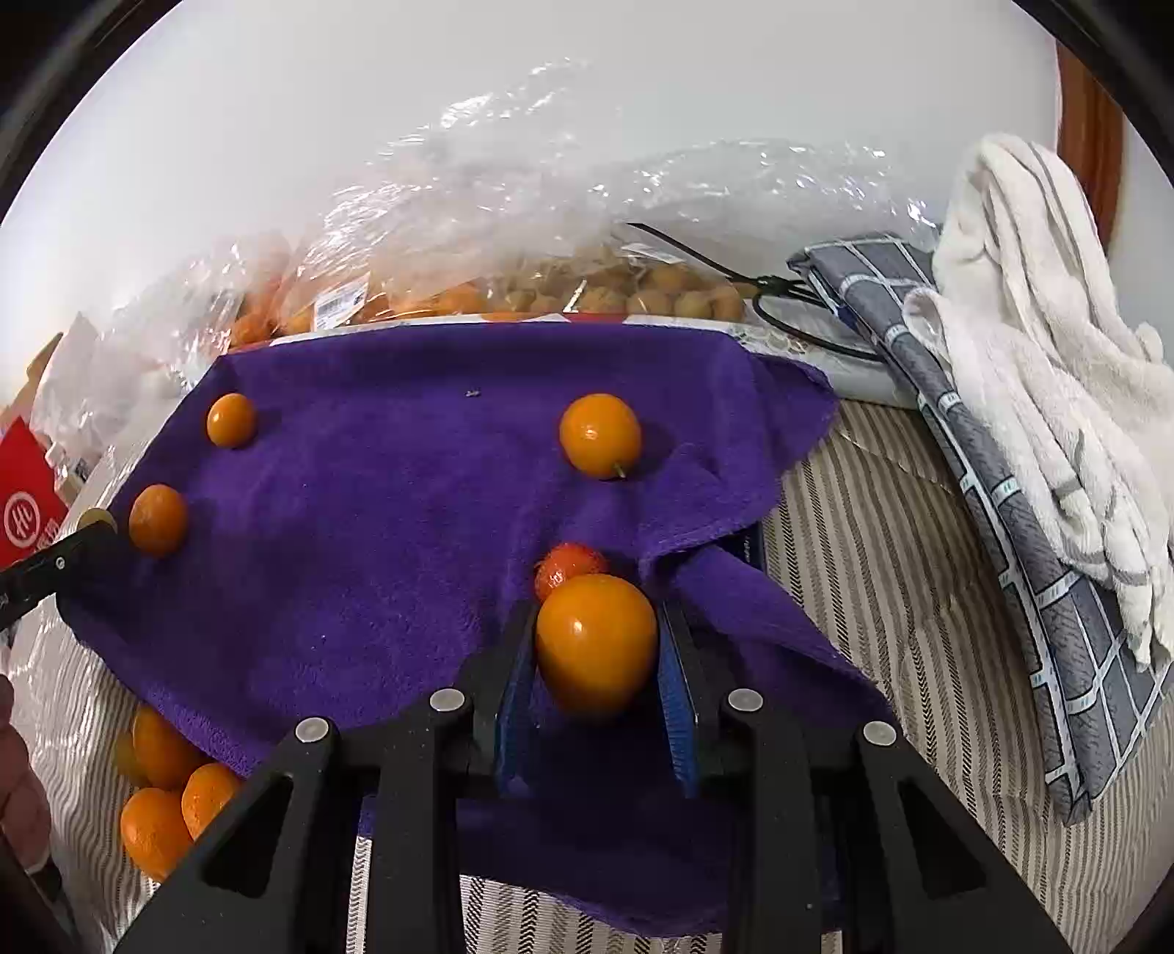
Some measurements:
- required jaw opening for the orange near <596, 624>: 3 cm.
- lens-to-striped cover near <870, 531> distance: 16 cm.
- the purple towel distance from viewpoint: 16 cm.
